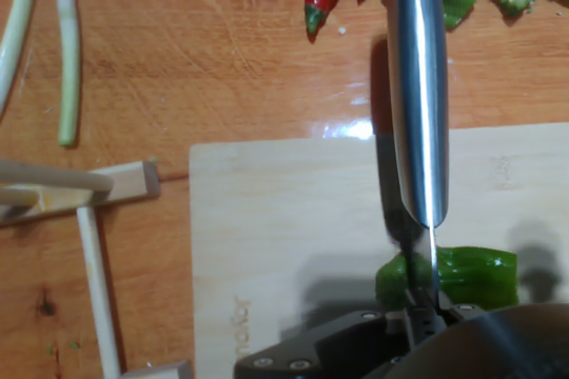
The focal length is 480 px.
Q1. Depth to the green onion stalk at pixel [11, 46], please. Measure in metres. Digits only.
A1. 0.283

